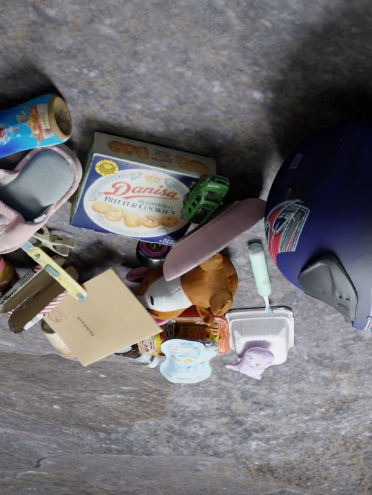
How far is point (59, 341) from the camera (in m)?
1.302
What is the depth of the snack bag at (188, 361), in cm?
124.6
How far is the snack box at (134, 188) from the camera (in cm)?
94.9
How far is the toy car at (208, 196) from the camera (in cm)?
89.2
